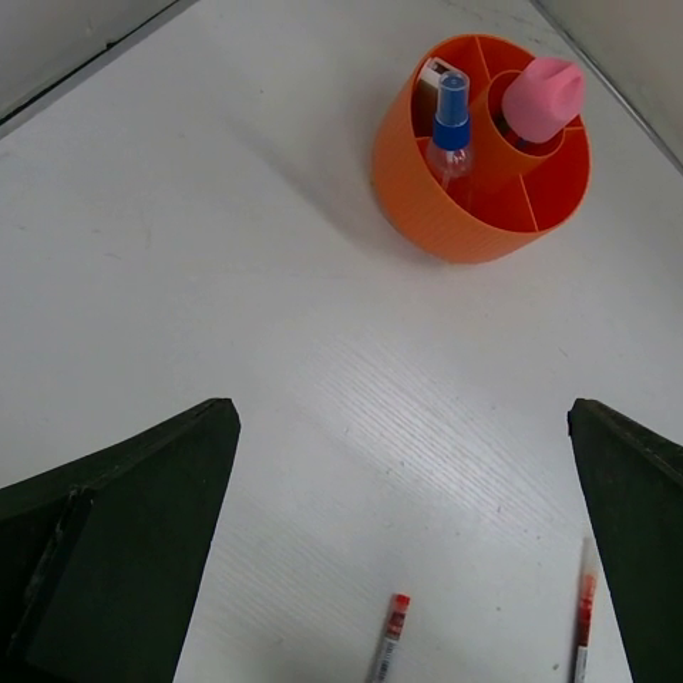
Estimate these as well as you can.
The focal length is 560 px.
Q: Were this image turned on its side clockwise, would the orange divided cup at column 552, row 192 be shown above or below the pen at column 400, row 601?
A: below
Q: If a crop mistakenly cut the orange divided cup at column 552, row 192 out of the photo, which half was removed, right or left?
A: right
